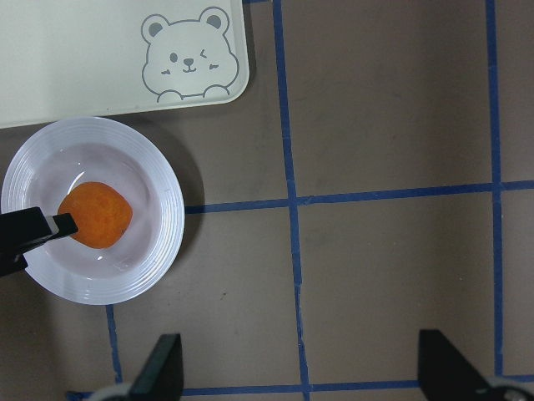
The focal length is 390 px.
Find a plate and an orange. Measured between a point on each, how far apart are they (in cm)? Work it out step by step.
Plate: pixel (73, 152), depth ≈ 45.8 cm
Orange: pixel (98, 209), depth ≈ 43.1 cm
Difference across the image ≈ 7.9 cm
Depth difference = 45.8 - 43.1 = 2.7 cm
Distance = √(difference across the image² + depth difference²) = √(7.9² + 2.7²) = 8.3 cm
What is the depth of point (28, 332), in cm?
51.2
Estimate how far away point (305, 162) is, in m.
0.462
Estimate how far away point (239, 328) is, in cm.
49.1
